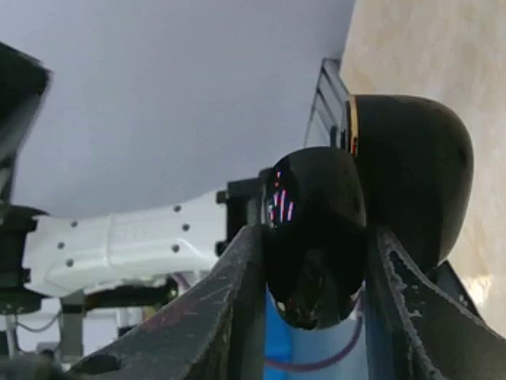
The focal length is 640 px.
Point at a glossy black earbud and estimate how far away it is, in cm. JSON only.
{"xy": [313, 195], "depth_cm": 12.3}
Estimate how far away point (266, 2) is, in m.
0.770
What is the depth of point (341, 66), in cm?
77.2
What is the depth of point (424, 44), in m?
0.555
